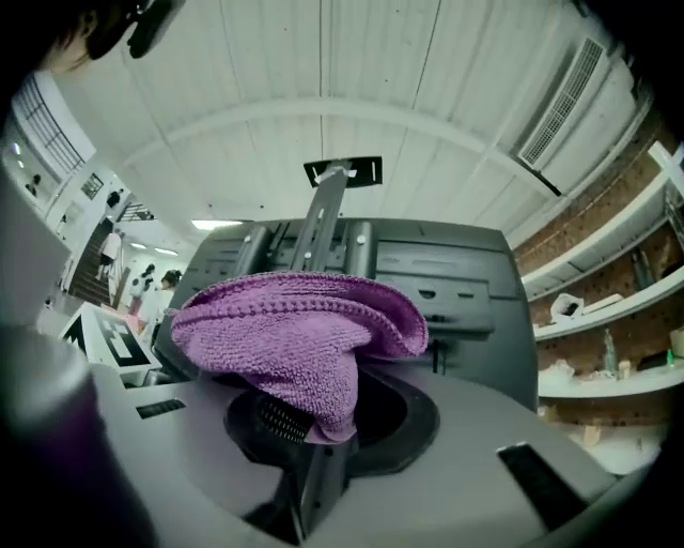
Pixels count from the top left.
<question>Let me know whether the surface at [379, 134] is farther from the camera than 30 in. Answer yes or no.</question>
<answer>Yes</answer>
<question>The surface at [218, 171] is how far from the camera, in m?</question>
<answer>1.570</answer>
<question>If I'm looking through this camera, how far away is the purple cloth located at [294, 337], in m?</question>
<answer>0.061</answer>
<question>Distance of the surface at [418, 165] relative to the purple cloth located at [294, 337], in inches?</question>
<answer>71.7</answer>
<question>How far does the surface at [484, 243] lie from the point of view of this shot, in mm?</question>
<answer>365</answer>
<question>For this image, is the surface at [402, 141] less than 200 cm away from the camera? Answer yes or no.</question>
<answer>Yes</answer>
